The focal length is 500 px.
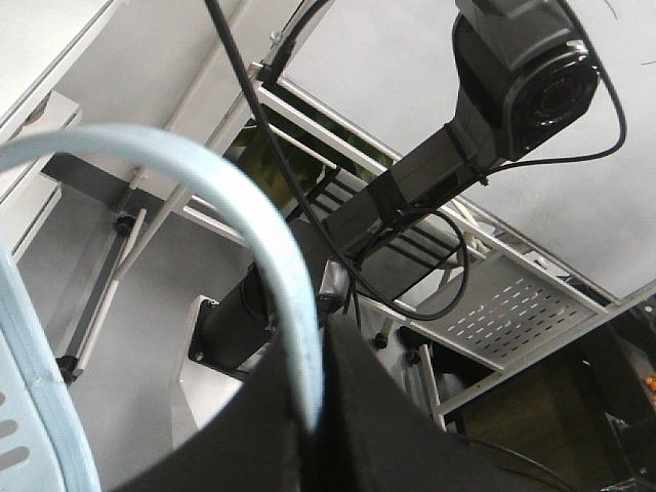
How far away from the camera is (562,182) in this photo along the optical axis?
1123mm

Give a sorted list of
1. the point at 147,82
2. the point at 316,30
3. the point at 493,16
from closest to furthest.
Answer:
1. the point at 493,16
2. the point at 316,30
3. the point at 147,82

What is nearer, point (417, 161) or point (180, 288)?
point (417, 161)

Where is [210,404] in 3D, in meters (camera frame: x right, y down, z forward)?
(-0.106, 0.180, 0.502)

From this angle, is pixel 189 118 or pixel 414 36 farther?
pixel 189 118

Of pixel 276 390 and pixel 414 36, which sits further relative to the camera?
pixel 414 36

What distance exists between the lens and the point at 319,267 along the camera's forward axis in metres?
0.460

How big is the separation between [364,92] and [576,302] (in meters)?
0.837

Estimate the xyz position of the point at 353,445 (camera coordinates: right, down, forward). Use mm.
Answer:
(5, 30, 69)

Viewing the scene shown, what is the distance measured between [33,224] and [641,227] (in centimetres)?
144.8

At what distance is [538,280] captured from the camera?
1313 millimetres

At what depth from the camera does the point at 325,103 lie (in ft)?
3.320

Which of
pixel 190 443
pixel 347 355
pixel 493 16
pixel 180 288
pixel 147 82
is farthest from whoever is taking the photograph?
pixel 180 288

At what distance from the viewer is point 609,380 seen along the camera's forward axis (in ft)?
4.549

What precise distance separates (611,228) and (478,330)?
44.9 centimetres

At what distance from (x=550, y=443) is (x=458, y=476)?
1.666 m

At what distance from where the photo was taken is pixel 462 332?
1461mm

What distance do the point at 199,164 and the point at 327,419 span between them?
4.8 centimetres

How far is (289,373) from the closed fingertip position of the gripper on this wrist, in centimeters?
3.4

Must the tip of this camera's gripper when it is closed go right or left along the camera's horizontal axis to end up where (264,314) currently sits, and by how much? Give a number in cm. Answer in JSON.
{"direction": "left", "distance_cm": 5.1}

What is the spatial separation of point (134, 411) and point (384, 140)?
860mm

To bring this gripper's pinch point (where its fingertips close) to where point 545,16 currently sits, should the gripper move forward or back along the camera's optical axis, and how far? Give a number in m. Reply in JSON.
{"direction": "forward", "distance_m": 0.185}

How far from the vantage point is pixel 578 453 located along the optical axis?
139.5cm

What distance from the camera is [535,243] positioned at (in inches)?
48.72

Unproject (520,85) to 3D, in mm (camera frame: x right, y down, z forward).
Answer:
(125, -84, 317)

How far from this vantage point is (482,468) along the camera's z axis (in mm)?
63

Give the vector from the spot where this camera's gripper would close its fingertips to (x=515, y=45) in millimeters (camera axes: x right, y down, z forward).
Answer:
(118, -136, 189)
